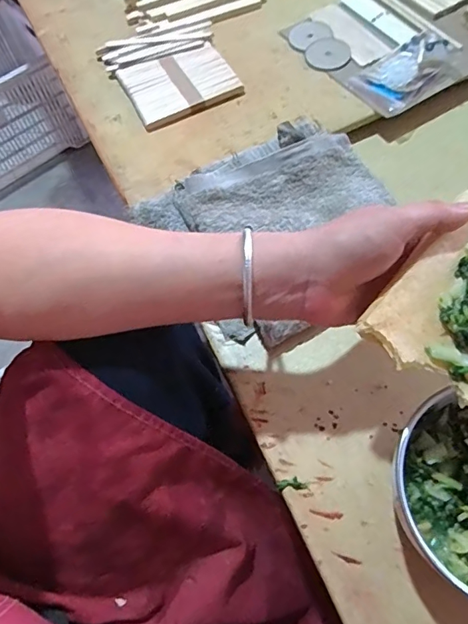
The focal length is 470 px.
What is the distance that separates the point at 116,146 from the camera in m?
0.517

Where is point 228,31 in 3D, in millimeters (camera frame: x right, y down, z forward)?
(-7, -364, 604)

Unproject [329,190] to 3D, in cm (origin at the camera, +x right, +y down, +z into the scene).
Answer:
(9.2, -11.8, 45.1)

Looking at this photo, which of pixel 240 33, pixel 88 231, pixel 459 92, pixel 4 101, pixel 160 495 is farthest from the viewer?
pixel 4 101

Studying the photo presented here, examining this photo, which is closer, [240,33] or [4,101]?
[240,33]

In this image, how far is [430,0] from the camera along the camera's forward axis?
59.4 cm

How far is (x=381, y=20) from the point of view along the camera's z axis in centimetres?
58.4

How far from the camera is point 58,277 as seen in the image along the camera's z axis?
11.08 inches

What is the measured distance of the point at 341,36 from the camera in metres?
0.575

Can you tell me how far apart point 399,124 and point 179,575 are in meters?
0.516

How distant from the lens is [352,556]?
34.0 centimetres

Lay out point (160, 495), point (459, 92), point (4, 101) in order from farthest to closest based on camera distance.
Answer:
point (4, 101) > point (459, 92) > point (160, 495)

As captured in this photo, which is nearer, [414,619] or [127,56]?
[414,619]

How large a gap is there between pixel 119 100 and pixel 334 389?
420mm

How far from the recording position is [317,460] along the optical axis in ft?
1.216

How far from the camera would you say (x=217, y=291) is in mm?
301

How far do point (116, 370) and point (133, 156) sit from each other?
27.7 cm

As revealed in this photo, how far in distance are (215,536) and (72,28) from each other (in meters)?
0.649

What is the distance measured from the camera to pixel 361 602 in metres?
0.327

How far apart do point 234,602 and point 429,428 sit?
221 millimetres

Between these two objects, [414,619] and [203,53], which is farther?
[203,53]

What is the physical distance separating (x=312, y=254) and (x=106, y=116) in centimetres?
37.0

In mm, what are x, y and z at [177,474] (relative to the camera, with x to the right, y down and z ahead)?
(-44, 125, 358)
